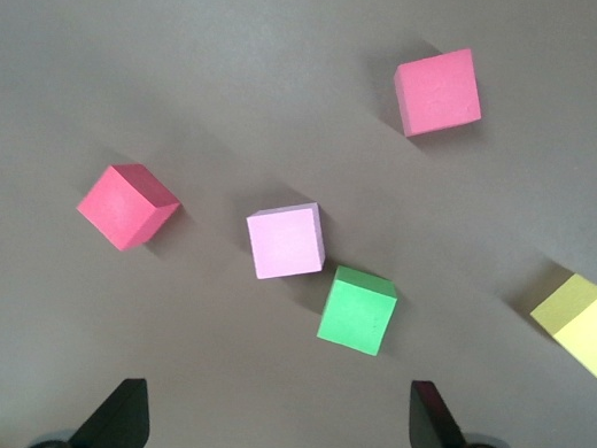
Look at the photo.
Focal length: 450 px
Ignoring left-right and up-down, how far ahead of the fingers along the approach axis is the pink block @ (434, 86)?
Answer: approx. 9.0 in
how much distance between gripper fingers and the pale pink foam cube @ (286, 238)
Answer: approx. 10.3 in
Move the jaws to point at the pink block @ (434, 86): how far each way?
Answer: right by 4.7 in, up by 6.8 in
